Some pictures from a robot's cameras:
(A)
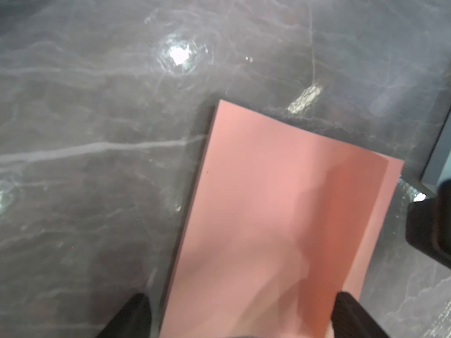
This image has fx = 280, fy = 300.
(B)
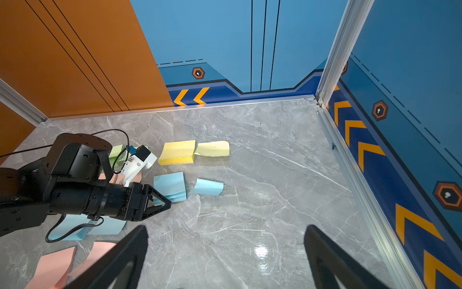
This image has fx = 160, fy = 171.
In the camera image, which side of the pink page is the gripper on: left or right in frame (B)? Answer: right
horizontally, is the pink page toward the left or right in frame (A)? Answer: right
